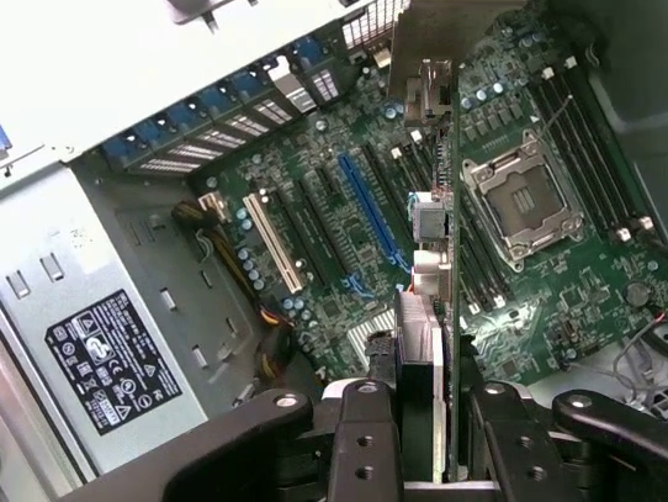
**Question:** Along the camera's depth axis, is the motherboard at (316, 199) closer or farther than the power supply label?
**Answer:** farther

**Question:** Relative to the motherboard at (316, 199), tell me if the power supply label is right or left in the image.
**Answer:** left

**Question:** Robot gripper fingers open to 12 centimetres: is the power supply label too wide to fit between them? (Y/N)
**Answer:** N

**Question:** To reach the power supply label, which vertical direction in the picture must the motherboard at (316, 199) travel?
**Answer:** down

